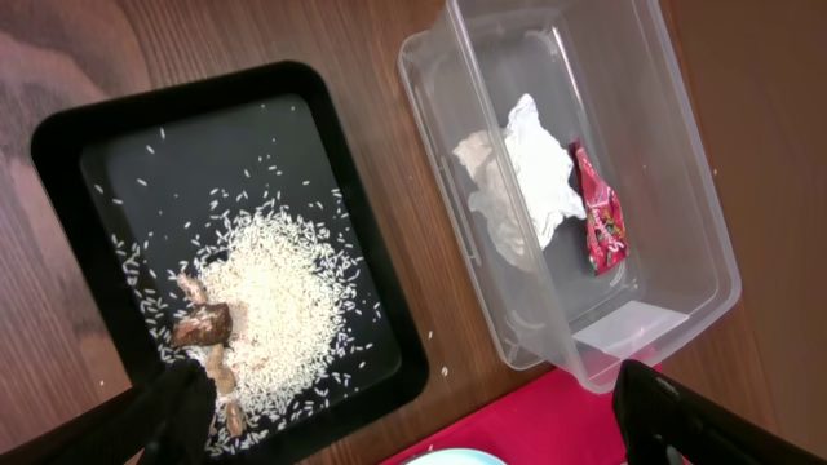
forward fingertip travel left to the black tray near <253, 114> (inches) ... 10.5
side shift to align with the black tray near <253, 114> (inches; positive means right) ... -5.0
Wrist image vertical direction from the gripper axis for the black tray near <253, 114> ... up
